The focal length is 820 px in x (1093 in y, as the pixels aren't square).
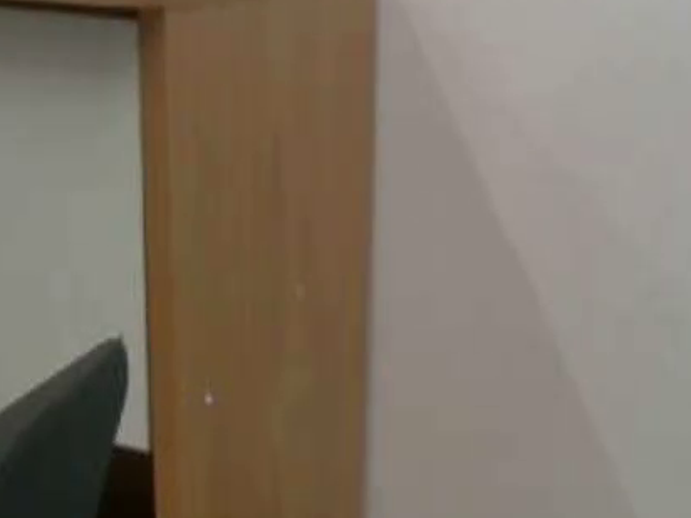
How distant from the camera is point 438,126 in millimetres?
642

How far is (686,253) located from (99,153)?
1.438ft

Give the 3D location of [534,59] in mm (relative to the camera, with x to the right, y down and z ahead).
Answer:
(142, -112, 608)

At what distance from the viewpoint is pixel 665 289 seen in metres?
0.612

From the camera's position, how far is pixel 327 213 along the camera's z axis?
56.1 centimetres

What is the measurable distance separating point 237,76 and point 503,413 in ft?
1.197

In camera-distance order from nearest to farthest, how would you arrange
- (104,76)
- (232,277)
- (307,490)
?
(104,76) → (232,277) → (307,490)

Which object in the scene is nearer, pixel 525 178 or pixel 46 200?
pixel 46 200

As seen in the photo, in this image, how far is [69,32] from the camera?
1.123 feet

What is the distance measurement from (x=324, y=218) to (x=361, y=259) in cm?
9.9

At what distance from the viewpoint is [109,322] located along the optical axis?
0.373 meters

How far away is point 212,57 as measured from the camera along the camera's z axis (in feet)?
1.236

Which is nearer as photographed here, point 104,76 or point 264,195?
point 104,76

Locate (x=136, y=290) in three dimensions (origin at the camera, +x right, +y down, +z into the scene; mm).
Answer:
(-91, 10, 365)

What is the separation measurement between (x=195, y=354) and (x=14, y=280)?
8.5 cm

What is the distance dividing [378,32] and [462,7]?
0.222 ft

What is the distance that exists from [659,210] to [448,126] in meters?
0.167

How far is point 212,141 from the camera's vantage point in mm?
384

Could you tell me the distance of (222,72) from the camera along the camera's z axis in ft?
1.277

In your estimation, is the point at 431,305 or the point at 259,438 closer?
the point at 259,438

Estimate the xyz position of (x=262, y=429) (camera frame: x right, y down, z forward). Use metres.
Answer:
(-0.046, 0.073, 0.473)

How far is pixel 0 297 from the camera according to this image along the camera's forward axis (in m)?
0.386

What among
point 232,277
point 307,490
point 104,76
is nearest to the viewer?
point 104,76
